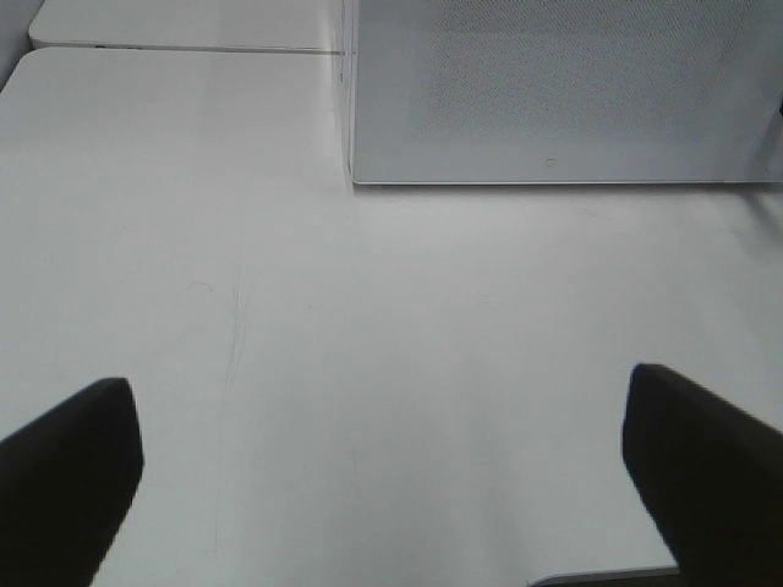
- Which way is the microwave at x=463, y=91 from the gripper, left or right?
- Right
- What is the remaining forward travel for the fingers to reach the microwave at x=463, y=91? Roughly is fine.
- 39 cm
